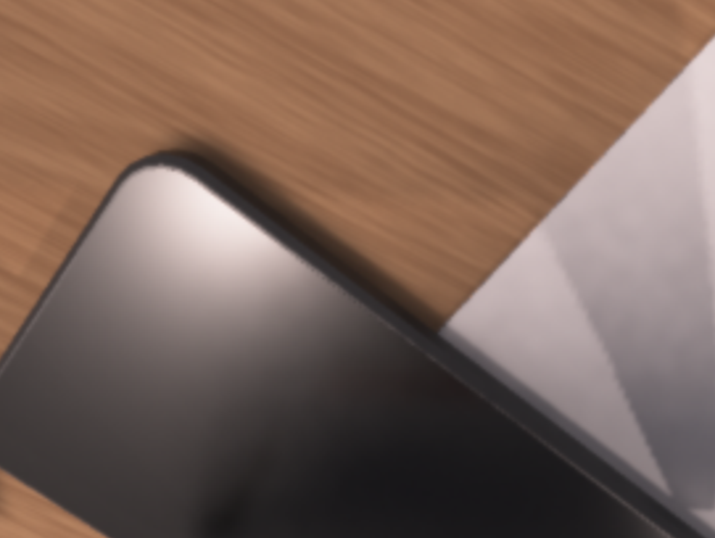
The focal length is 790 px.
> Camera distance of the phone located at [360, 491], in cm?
14.1 centimeters
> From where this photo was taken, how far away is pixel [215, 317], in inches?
5.3 inches
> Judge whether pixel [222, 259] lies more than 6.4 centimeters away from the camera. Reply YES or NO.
YES
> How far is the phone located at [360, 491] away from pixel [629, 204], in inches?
2.7 inches
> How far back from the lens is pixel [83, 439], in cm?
14.6 centimeters
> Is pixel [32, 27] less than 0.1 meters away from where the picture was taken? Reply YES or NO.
NO
